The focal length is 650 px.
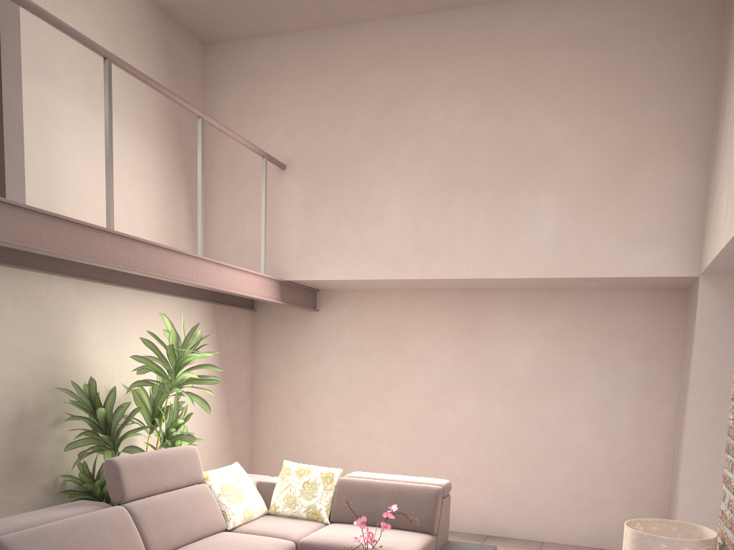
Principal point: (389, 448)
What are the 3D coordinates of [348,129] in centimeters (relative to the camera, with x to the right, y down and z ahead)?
(-34, -263, 536)

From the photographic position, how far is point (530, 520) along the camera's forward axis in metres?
5.89

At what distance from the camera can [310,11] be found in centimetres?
510

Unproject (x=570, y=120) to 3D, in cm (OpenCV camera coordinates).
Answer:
(134, -242, 480)

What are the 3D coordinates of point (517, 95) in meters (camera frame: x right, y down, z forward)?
(0.97, -2.67, 4.90)

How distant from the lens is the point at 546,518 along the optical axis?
584 cm

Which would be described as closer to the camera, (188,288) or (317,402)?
(188,288)

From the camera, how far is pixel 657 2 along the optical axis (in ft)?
14.9

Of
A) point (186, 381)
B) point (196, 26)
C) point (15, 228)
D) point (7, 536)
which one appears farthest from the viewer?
point (196, 26)

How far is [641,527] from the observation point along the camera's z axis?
3.11 meters

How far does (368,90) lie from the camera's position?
5.27m

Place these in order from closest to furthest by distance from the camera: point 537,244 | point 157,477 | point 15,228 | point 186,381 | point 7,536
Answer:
point 7,536 → point 15,228 → point 157,477 → point 186,381 → point 537,244

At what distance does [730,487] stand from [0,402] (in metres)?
4.01

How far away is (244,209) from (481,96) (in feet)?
7.22

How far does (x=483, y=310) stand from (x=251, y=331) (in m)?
2.37

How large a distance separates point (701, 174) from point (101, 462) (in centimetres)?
476

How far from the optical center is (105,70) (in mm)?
3629

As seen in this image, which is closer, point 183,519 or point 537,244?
point 183,519

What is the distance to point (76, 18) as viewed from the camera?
4.38m

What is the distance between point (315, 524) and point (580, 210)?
9.96 feet

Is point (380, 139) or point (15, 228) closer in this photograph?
point (15, 228)

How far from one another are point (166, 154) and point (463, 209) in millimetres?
2475

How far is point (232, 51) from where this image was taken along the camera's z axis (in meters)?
5.62
